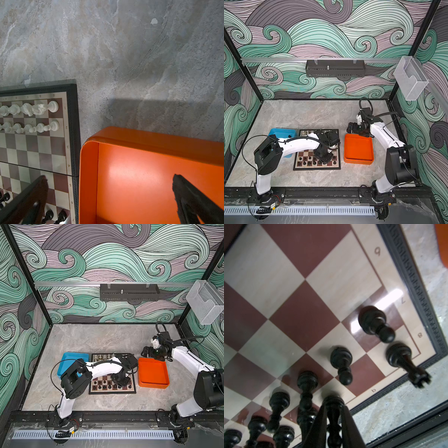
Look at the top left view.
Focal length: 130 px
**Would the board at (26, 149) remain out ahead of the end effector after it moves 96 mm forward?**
Yes

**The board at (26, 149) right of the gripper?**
No

